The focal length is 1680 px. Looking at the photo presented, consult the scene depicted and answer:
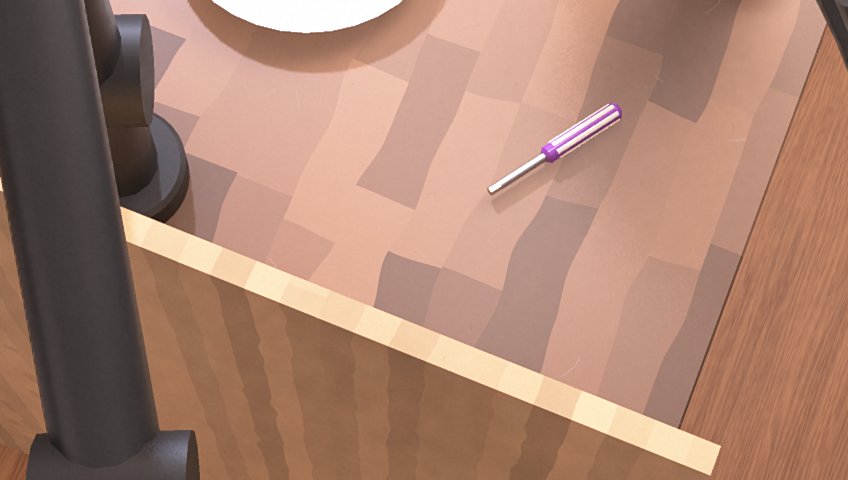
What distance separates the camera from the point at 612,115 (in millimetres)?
1384

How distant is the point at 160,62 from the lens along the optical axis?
55.49 inches

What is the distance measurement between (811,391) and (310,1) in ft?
3.374

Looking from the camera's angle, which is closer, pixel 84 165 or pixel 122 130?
pixel 84 165

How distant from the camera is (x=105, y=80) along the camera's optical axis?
45.28 inches

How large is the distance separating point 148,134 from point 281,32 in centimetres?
18.8

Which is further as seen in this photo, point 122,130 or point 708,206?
point 708,206

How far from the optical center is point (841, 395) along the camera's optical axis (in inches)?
85.14

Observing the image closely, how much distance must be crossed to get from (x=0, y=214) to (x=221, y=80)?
30.8 centimetres

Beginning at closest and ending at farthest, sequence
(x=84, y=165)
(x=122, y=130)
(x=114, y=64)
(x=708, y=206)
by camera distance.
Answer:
1. (x=84, y=165)
2. (x=114, y=64)
3. (x=122, y=130)
4. (x=708, y=206)

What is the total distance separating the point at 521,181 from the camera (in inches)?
54.25

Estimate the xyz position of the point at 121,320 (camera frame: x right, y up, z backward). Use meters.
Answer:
(-0.164, -0.044, -0.915)

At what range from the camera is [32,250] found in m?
0.903

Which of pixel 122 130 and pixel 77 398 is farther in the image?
pixel 122 130

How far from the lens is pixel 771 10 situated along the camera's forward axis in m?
1.440

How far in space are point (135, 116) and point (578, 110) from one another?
0.403 m

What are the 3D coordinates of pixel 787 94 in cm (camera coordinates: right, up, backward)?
(30.5, 12.2, -141.2)

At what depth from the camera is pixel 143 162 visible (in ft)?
4.248

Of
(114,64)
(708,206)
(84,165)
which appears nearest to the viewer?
(84,165)

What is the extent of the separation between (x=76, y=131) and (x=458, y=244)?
507 millimetres

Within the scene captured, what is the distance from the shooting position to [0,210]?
3.729ft

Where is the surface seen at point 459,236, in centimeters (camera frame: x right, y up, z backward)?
(2.9, 0.3, -136.0)

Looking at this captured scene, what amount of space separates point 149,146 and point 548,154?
1.055ft
